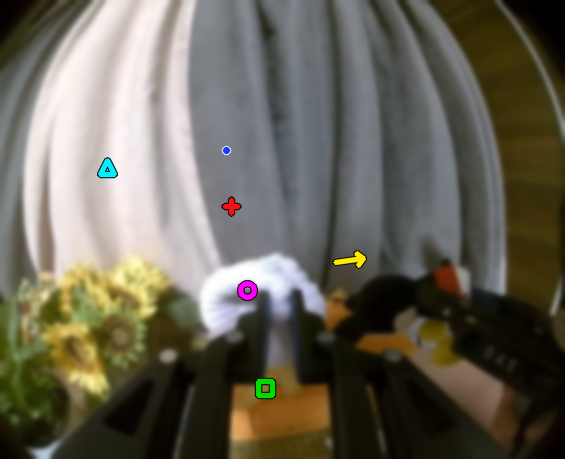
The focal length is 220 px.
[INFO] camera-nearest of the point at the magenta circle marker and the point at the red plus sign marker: point at the magenta circle marker
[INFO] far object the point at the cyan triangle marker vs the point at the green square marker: point at the cyan triangle marker
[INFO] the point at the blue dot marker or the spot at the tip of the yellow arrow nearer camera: point at the blue dot marker
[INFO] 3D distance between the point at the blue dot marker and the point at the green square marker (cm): 34.3
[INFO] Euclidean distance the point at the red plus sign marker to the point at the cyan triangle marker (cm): 25.7
